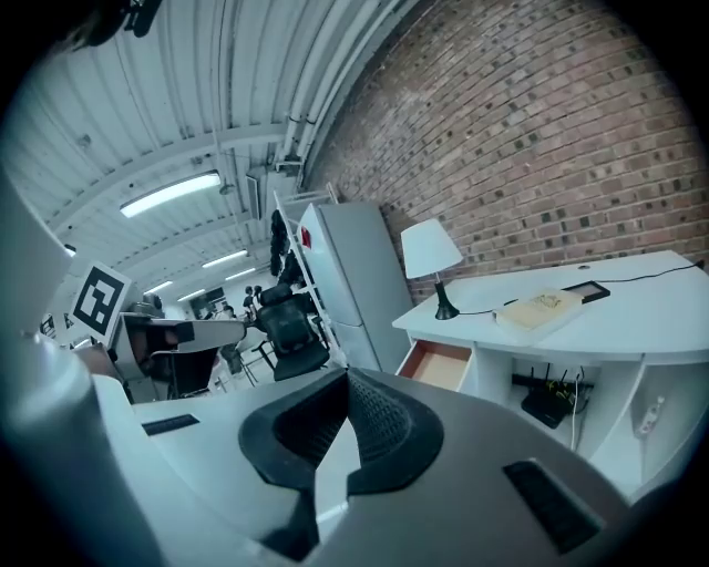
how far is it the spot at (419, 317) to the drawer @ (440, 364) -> 25.0 cm.
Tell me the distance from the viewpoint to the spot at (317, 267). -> 131.0 cm.
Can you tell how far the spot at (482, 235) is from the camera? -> 78.5 cm.
